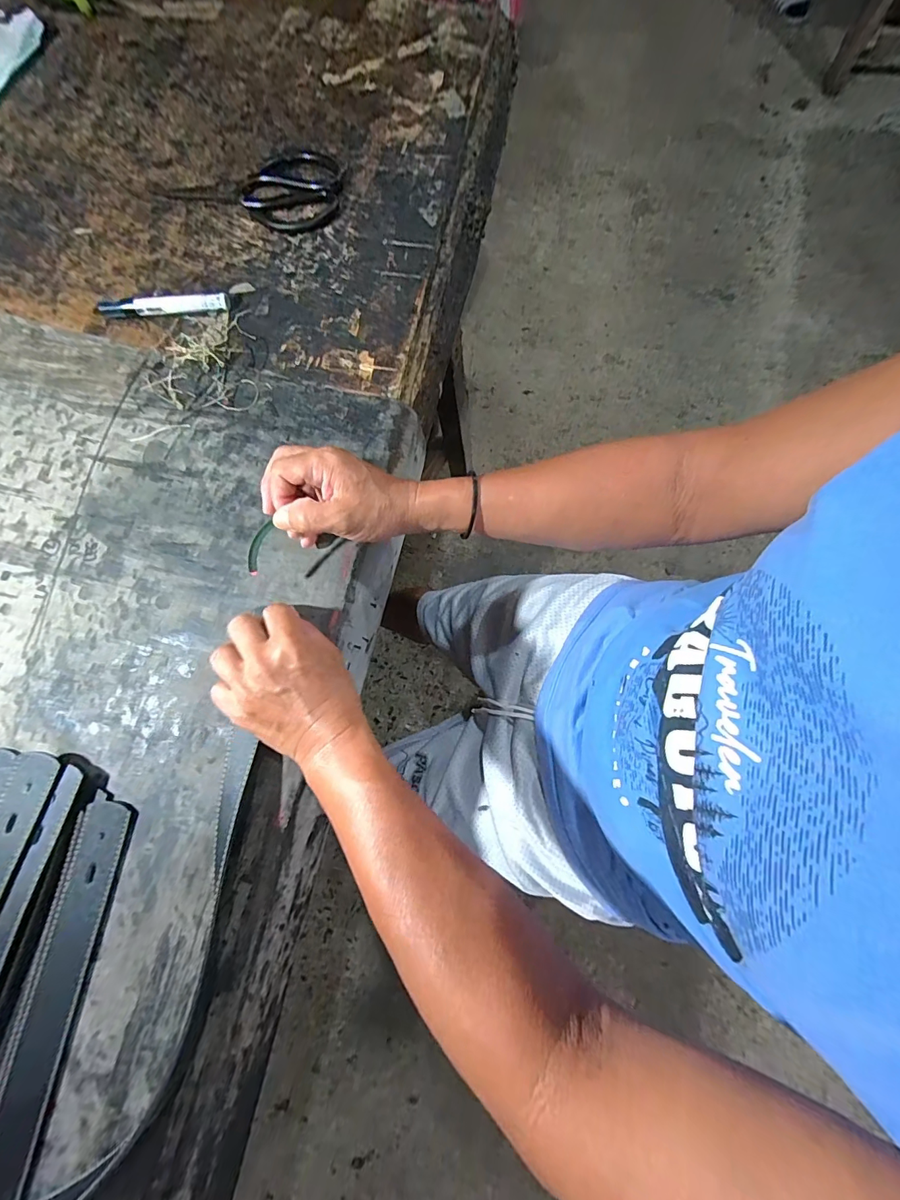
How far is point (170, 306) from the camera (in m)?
0.460
